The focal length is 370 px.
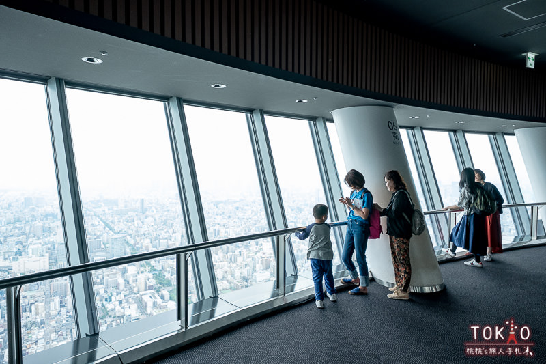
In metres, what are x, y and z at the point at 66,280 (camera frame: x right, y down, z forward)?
(-2.03, 0.97, 3.62)

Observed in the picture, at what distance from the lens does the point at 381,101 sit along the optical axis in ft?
19.1

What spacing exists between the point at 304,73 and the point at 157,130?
227 cm

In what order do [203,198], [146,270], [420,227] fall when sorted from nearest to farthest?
[146,270]
[420,227]
[203,198]

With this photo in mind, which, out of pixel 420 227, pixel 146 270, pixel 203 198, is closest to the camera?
pixel 146 270

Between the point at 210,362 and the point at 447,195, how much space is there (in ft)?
26.3

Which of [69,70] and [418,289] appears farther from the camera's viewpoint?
[418,289]

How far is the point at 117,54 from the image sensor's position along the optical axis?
3545 millimetres

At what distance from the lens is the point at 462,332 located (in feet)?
12.2

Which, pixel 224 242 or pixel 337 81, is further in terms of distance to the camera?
pixel 337 81

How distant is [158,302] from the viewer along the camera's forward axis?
4.18 m

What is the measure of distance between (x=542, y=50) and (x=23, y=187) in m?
8.64

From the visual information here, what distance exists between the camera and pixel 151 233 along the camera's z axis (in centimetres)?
503

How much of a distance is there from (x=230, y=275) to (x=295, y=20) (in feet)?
10.7

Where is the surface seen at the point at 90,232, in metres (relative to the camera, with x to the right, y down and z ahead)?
(-2.20, 0.61, 4.43)

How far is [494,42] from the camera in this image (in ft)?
20.9

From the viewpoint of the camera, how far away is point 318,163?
7.21 meters

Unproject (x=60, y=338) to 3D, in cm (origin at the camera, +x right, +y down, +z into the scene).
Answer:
(-193, 142, 335)

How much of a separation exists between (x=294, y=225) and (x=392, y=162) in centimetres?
202

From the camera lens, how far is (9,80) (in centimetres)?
415

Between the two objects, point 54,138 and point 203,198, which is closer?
point 54,138

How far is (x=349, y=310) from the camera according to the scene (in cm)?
433

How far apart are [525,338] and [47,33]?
511 cm
